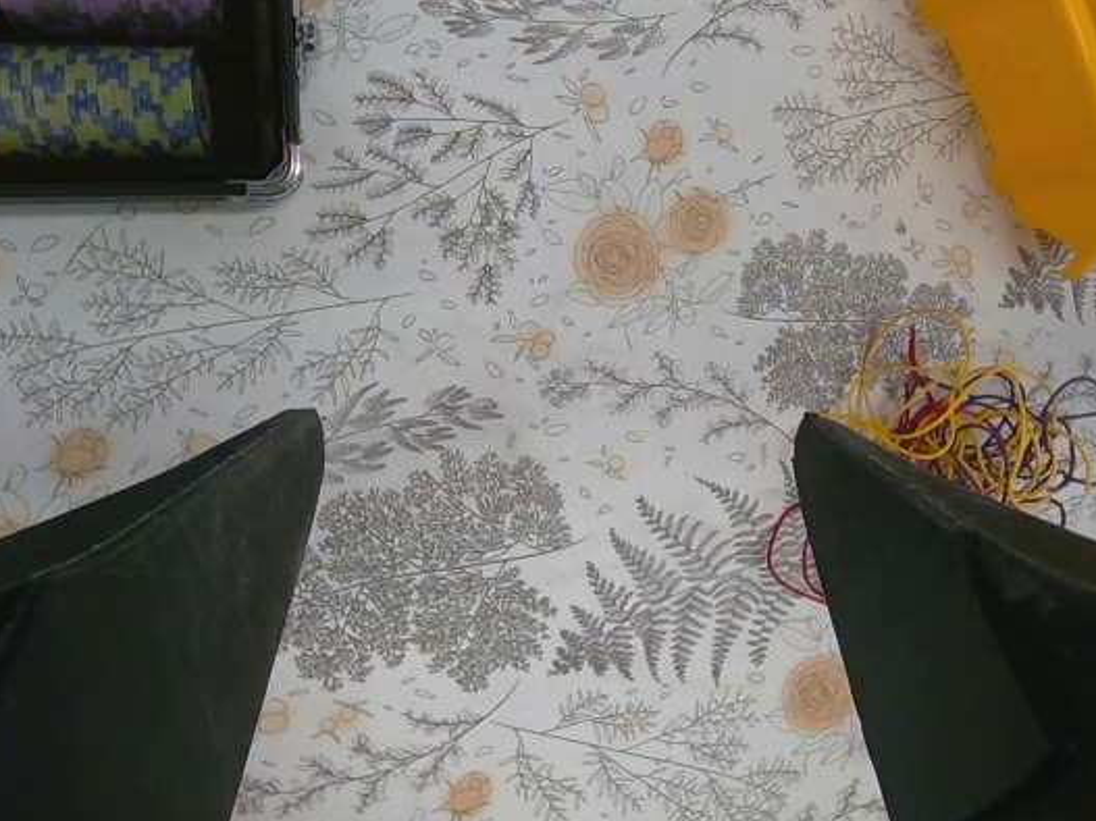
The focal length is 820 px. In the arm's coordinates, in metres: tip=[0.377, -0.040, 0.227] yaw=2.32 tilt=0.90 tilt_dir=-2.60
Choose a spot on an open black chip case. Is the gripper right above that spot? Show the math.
Open black chip case: pixel (105, 38)
Going straight down, the gripper lands at: (442, 375)
Gap right in the image ≈ -0.123 m
Gap up in the image ≈ 0.121 m
Image right, in the arm's axes = (cos(yaw), sin(yaw)) = (cos(2.32), sin(2.32)) = (-0.681, 0.732)
Image up, in the arm's axes = (-sin(yaw), cos(yaw)) = (-0.732, -0.681)
Move = gap right · image right + gap up · image up = -0.123 · (-0.681, 0.732) + 0.121 · (-0.732, -0.681) = (-0.005, -0.172) m
Goal = tip + move = (0.377, -0.040) + (-0.005, -0.172) = (0.372, -0.212) m
Distance to move = √((-0.005)² + (-0.172)²) = 0.172 m
Lined up (within 0.02 m)? 0.172 ≥ 0.02, so no
